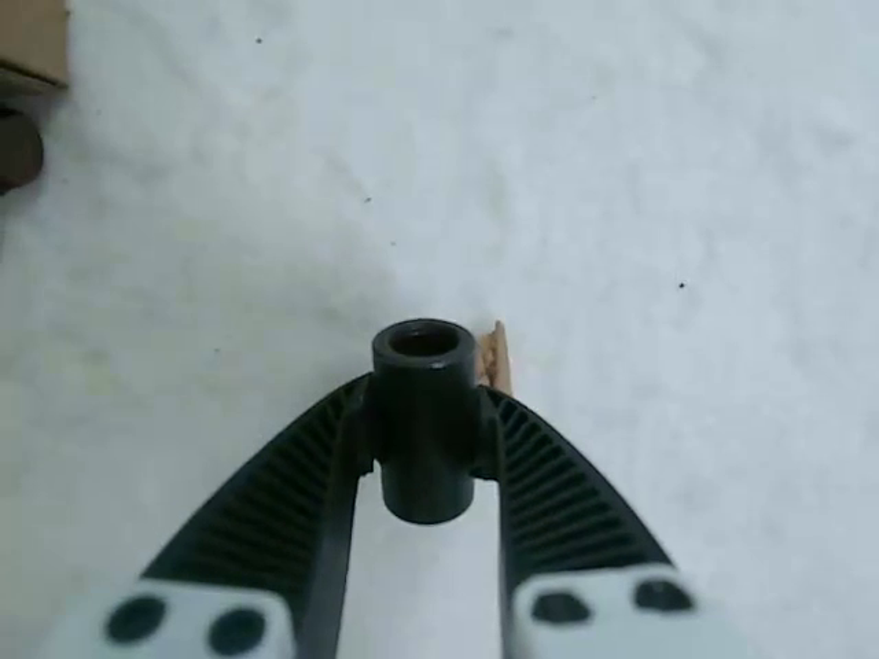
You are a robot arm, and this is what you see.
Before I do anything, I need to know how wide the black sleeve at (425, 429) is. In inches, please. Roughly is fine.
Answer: 1
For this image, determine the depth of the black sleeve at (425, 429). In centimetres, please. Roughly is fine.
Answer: 12
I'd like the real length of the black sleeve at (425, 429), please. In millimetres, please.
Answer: 41
